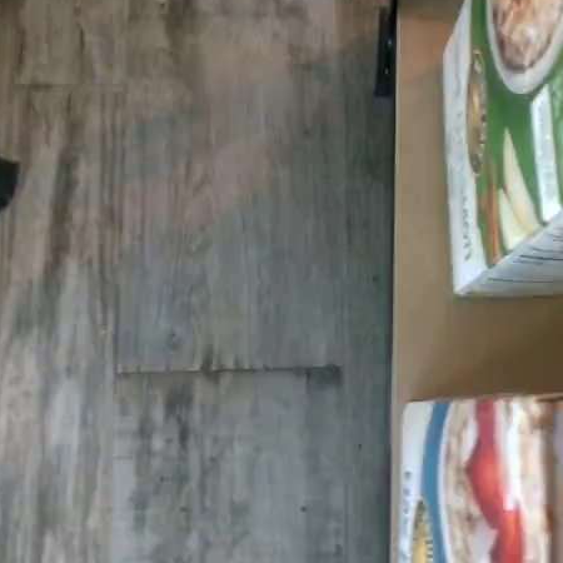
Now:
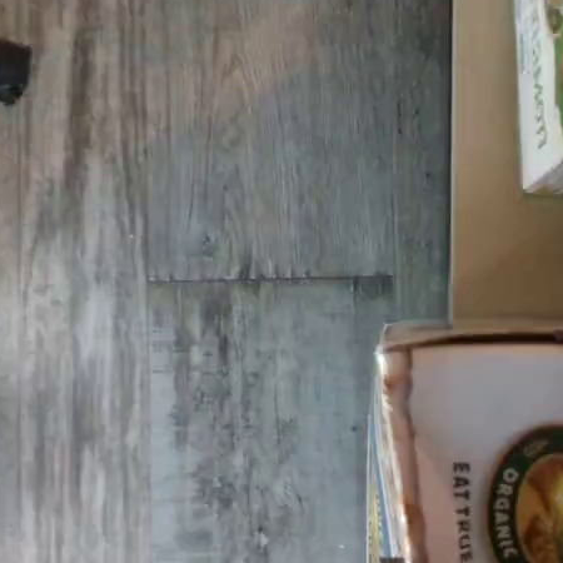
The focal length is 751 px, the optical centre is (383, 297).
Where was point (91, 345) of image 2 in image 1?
[59, 434]
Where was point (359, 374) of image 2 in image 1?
[309, 457]
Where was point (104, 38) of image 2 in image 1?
[87, 156]
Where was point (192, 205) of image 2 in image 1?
[160, 304]
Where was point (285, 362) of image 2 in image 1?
[242, 447]
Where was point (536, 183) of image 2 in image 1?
[464, 287]
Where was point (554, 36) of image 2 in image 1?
[475, 175]
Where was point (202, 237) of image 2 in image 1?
[168, 332]
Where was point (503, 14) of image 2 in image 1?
[436, 150]
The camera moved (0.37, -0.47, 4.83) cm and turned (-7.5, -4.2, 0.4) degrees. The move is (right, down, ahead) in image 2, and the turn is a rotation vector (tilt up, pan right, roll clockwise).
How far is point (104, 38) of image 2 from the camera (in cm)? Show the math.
In image 1: (87, 156)
Lens distortion: small
Without the rotation = (87, 156) rotated by (7.5, 4.2, -0.4) degrees = (139, 58)
Shift in x = 139 - 104 = 35 px
Pixels from centre = 139 - 383 = -244 px
Depth = (focal length * move right - pixels from centre * move ahead) / shift = (751 * 0.37 - (-244) * 4.83) / 35 = (277.87 - (-1178.52)) / 35 = 1456.39 / 35 = 41.6 cm
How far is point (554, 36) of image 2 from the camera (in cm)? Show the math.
In image 1: (475, 175)
Lens distortion: small
Without the rotation = (475, 175) rotated by (7.5, 4.2, -0.4) degrees = (534, 68)
Shift in y = 68 - 36 = 32 px
Pixels from centre = 68 - 297 = -229 px
Depth = (focal length * move down - pixels from centre * move ahead) / shift = (751 * (-0.47) - (-229) * 4.83) / 32 = (-352.97 - (-1106.07)) / 32 = 753.1 / 32 = 23.5 cm
